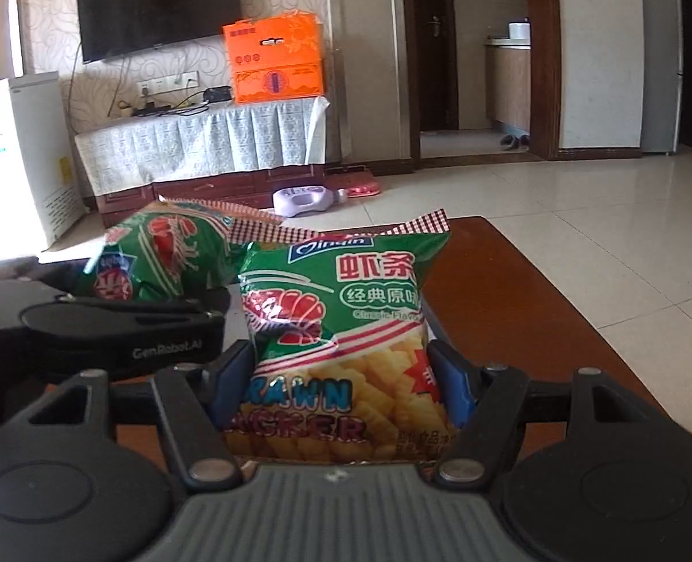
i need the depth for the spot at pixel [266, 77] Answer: 170.2 cm.
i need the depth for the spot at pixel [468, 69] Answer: 330.1 cm.
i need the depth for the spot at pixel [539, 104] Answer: 245.8 cm.
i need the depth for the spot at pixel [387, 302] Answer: 13.2 cm.
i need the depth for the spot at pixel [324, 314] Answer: 13.0 cm.
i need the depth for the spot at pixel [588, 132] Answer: 245.6 cm.
